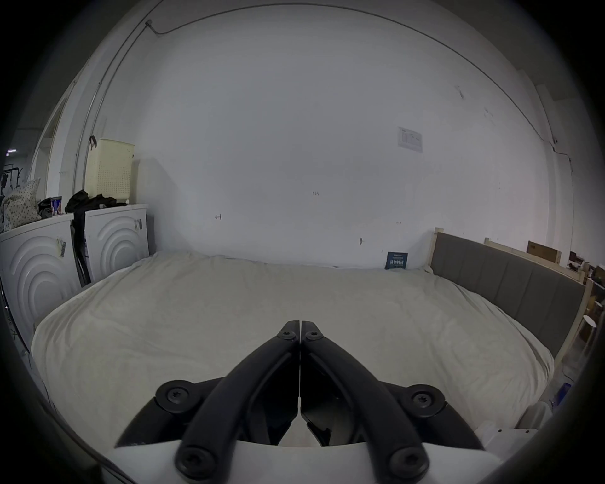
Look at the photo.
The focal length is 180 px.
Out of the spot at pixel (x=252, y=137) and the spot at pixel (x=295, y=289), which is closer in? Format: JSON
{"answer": "spot at pixel (x=295, y=289)"}
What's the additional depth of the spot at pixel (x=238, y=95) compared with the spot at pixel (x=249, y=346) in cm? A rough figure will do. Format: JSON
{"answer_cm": 53}
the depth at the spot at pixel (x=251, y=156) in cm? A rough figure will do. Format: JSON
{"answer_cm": 105}
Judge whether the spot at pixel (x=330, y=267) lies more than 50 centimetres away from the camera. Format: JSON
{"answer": true}
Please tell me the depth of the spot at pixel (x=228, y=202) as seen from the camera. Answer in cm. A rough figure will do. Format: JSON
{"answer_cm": 112}
